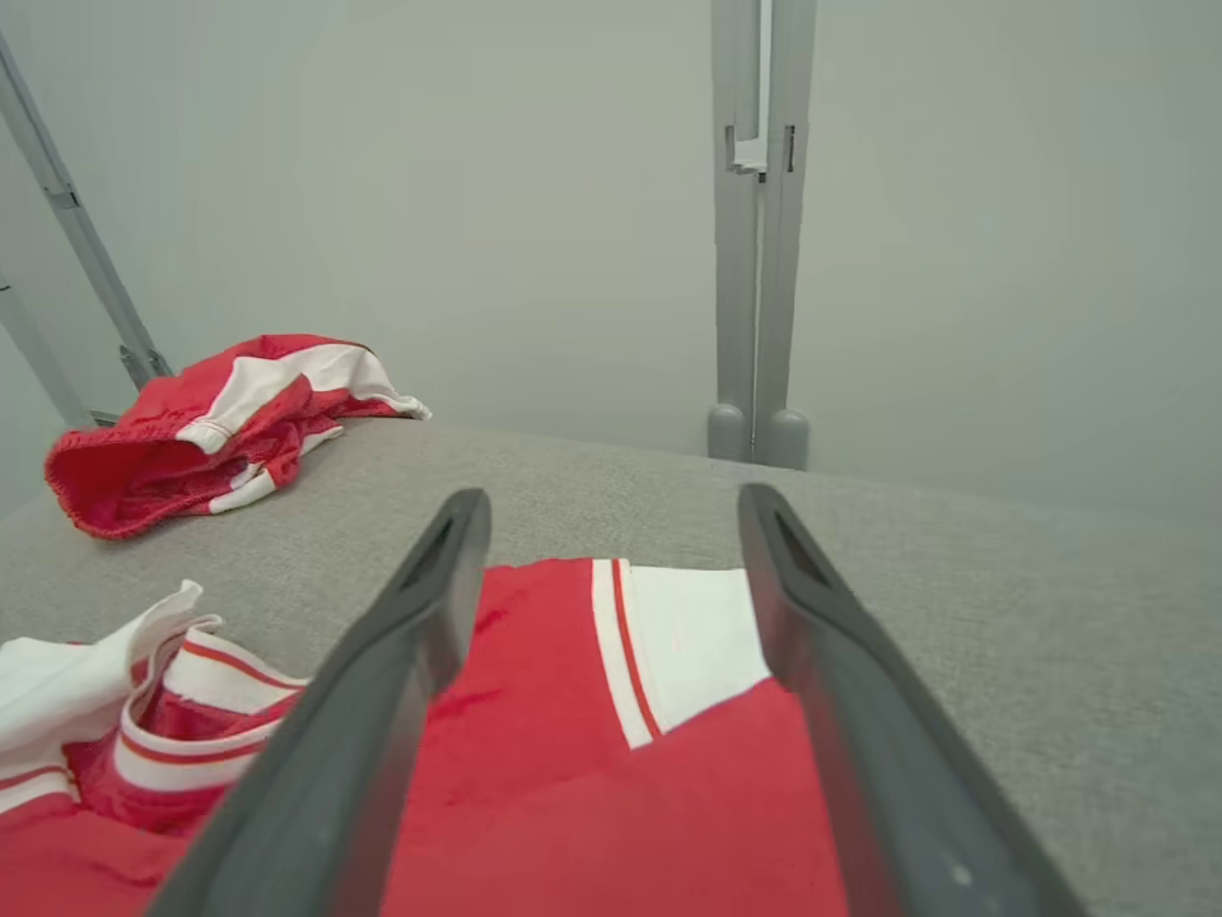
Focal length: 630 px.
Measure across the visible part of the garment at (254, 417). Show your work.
Actual size ≈ 22.8 cm
Edge pixels: (60, 504), (380, 361)
Apparent size = √((380 − 60)² + (504 − 361)²) = 350 px
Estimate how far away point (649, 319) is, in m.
0.65
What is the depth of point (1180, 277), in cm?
44.2
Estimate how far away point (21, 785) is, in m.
0.20
